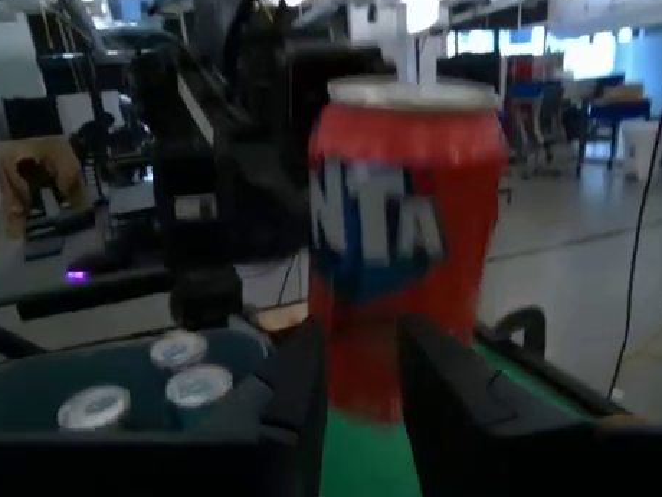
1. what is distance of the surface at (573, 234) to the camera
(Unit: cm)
~389.6 cm
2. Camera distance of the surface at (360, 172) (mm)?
~116 mm
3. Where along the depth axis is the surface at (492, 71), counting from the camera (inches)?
~202.6 in
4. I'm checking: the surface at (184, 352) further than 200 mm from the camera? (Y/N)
Y
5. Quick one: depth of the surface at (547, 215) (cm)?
~447.8 cm
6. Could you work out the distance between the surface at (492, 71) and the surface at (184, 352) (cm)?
~546.0 cm
